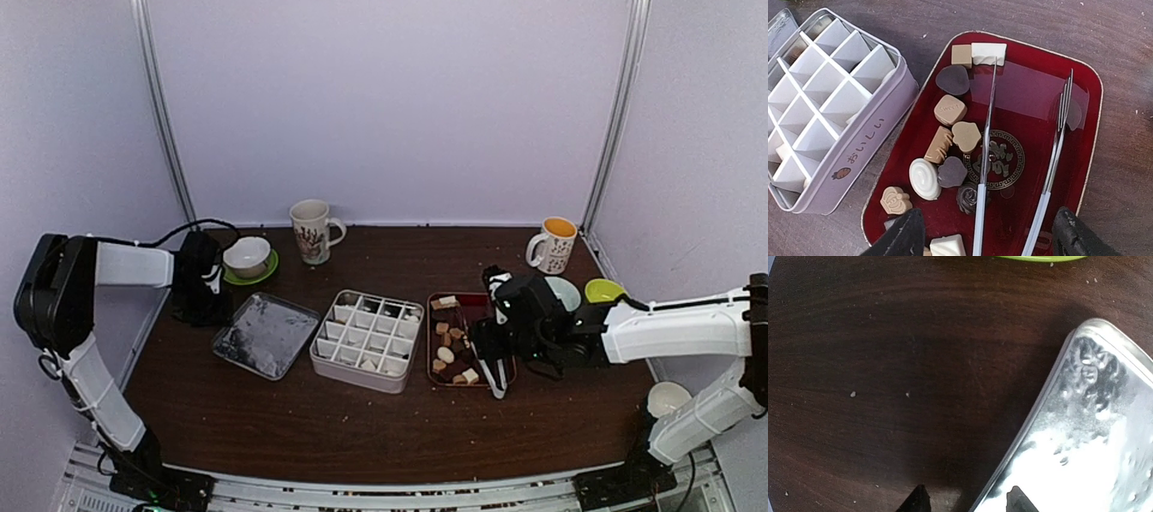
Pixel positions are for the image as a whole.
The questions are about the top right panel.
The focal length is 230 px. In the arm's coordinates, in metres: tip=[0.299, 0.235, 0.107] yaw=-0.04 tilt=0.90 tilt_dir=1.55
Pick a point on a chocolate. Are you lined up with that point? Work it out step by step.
Chocolate: pixel (950, 109)
Where the gripper would land, going straight down: (990, 214)
Gap right in the picture: about -0.036 m
Gap up in the picture: about 0.095 m
Picture right, in the arm's axes = (cos(yaw), sin(yaw)) = (cos(-0.04), sin(-0.04)) = (0.999, -0.040)
Picture up, in the arm's axes = (-sin(yaw), cos(yaw)) = (0.040, 0.999)
Move = gap right * picture right + gap up * picture up = -0.036 * (0.999, -0.040) + 0.095 * (0.040, 0.999) = (-0.032, 0.096) m
New position = tip + move = (0.299, 0.235) + (-0.032, 0.096) = (0.267, 0.331) m
Length of the move = sqrt((-0.032)^2 + 0.096^2) = 0.101 m
Lined up (within 0.02 m)? 0.101 >= 0.02, so no
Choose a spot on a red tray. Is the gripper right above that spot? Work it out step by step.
Red tray: pixel (1034, 94)
Where the gripper would land, going straight down: (990, 214)
Gap right in the picture: about 0.045 m
Gap up in the picture: about 0.114 m
Picture right, in the arm's axes = (cos(yaw), sin(yaw)) = (cos(-0.04), sin(-0.04)) = (0.999, -0.040)
Picture up, in the arm's axes = (-sin(yaw), cos(yaw)) = (0.040, 0.999)
Move = gap right * picture right + gap up * picture up = 0.045 * (0.999, -0.040) + 0.114 * (0.040, 0.999) = (0.050, 0.112) m
New position = tip + move = (0.299, 0.235) + (0.050, 0.112) = (0.349, 0.347) m
Length of the move = sqrt(0.050^2 + 0.112^2) = 0.123 m
Lined up (within 0.02 m)? 0.123 >= 0.02, so no
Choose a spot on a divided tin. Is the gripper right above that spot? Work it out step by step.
Divided tin: pixel (840, 94)
Where the gripper would land, going straight down: (990, 214)
Gap right in the picture: about -0.136 m
Gap up in the picture: about 0.096 m
Picture right, in the arm's axes = (cos(yaw), sin(yaw)) = (cos(-0.04), sin(-0.04)) = (0.999, -0.040)
Picture up, in the arm's axes = (-sin(yaw), cos(yaw)) = (0.040, 0.999)
Move = gap right * picture right + gap up * picture up = -0.136 * (0.999, -0.040) + 0.096 * (0.040, 0.999) = (-0.132, 0.101) m
New position = tip + move = (0.299, 0.235) + (-0.132, 0.101) = (0.167, 0.336) m
Length of the move = sqrt((-0.132)^2 + 0.101^2) = 0.166 m
Lined up (within 0.02 m)? 0.166 >= 0.02, so no
